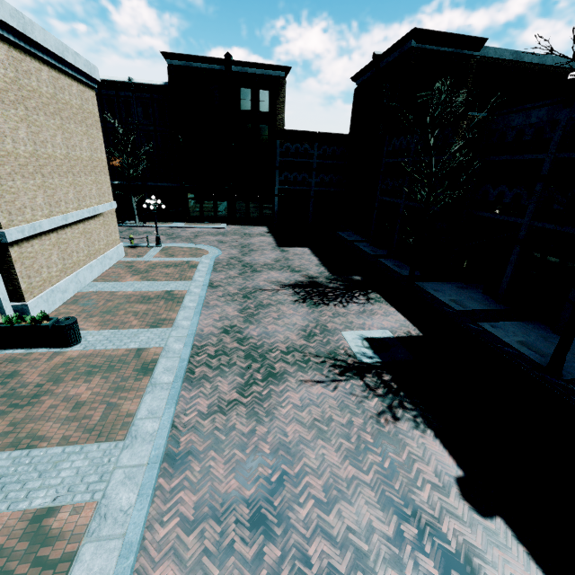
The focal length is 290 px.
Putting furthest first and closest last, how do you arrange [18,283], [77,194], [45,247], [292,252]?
[292,252] → [77,194] → [45,247] → [18,283]

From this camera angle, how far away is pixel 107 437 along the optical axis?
21.5 feet

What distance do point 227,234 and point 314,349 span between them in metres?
20.1

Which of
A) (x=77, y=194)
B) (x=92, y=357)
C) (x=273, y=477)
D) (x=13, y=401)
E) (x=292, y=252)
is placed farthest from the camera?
(x=292, y=252)

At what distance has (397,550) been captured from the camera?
4930 mm

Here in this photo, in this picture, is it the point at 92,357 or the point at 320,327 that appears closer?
the point at 92,357

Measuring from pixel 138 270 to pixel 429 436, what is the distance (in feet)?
53.1

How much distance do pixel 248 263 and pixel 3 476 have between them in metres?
15.1

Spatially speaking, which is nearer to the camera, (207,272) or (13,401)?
(13,401)

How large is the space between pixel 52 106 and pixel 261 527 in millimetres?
16726

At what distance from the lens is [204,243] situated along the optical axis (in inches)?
948

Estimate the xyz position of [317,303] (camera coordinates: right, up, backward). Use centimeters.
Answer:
(148, -77, -1411)

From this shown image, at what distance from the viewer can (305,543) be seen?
496cm

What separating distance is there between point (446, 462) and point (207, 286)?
12.5m

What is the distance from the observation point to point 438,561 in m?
4.82

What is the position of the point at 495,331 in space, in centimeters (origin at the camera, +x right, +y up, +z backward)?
(875, -183, -1209)

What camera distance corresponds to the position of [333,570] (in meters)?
4.64

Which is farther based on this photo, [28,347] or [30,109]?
[30,109]

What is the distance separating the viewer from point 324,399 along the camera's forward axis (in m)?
8.13

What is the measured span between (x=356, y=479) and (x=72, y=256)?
14.7m

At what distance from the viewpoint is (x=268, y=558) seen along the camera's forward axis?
474 centimetres

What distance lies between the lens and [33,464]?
19.2 ft

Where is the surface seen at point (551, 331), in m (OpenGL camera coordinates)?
(11.32, -1.87, -12.34)
